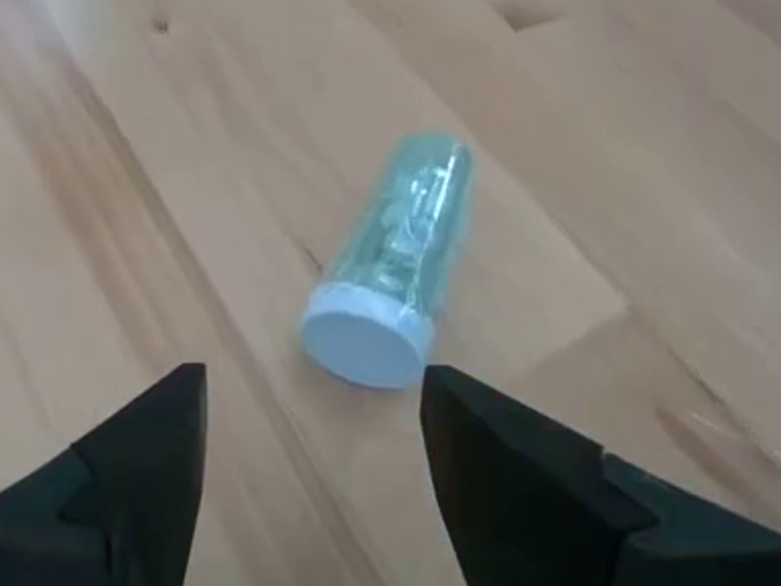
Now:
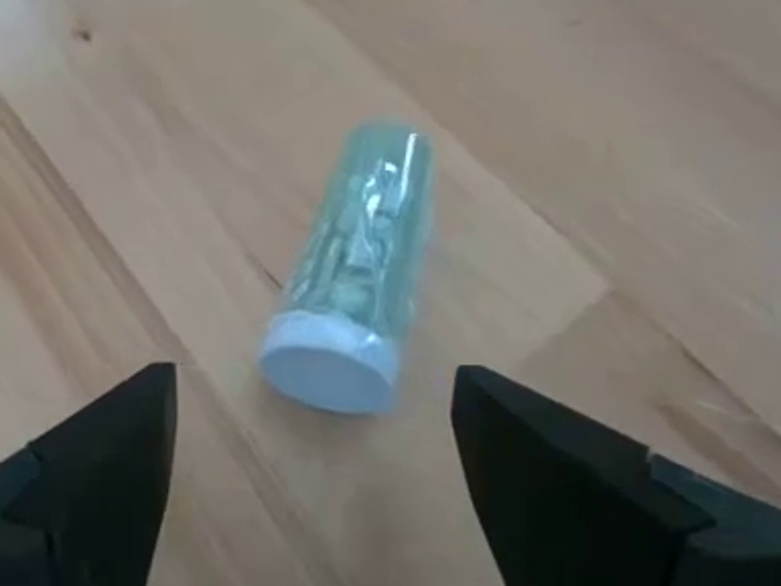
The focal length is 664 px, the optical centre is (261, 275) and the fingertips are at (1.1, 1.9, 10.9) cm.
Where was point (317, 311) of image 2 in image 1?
[360, 284]
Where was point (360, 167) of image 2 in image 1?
[404, 171]
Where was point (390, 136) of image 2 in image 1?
[434, 142]
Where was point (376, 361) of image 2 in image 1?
[410, 336]
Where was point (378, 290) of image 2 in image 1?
[416, 275]
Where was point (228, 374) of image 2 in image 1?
[266, 338]
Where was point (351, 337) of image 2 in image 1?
[390, 311]
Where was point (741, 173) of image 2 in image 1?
[756, 218]
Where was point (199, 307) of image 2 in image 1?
[245, 276]
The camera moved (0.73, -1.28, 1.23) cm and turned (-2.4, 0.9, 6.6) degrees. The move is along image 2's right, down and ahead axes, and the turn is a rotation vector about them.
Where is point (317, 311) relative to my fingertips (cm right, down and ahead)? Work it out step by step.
In image 1: (360, 284)
Lens distortion: small
Without the rotation = (360, 284) rotated by (2.4, -0.9, -6.6) degrees = (348, 245)
Parallax in y = 245 - 311 = -66 px
Pixels from centre = 245 - 275 = -30 px
Depth = (focal length * move down - pixels from centre * move ahead) / parallax = (664 * (-1.28) - (-30) * 1.23) / (-66) = (-849.92 - (-36.9)) / (-66) = -813.02 / (-66) = 12.3 cm
Right of the camera = (x - centre x) * depth / focal length = (317 - 261) * 12.3 / 664 = 1.0 cm
Down from the camera = (y - centre y) * depth / focal length = (311 - 275) * 12.3 / 664 = 0.7 cm
Offset = (right, down, depth) - fingertips = (1.0, 0.7, 12.3) - (1.1, 1.9, 10.9) = (-0.1, -1.2, 1.4) cm
Is that point where the fingertips would close? no
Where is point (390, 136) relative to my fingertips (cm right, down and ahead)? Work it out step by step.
In image 1: (434, 142)
Lens distortion: small
Without the rotation = (434, 142) rotated by (2.4, -0.9, -6.6) degrees = (406, 95)
Parallax in y = 95 - 136 = -41 px
Pixels from centre = 95 - 275 = -180 px
Depth = (focal length * move down - pixels from centre * move ahead) / parallax = (664 * (-1.28) - (-180) * 1.23) / (-41) = (-849.92 - (-221.4)) / (-41) = -628.52 / (-41) = 15.3 cm
Right of the camera = (x - centre x) * depth / focal length = (390 - 261) * 15.3 / 664 = 3.0 cm
Down from the camera = (y - centre y) * depth / focal length = (136 - 275) * 15.3 / 664 = -3.2 cm
Offset = (right, down, depth) - fingertips = (3.0, -3.2, 15.3) - (1.1, 1.9, 10.9) = (1.9, -5.1, 4.4) cm
Is that point where the fingertips would close? no
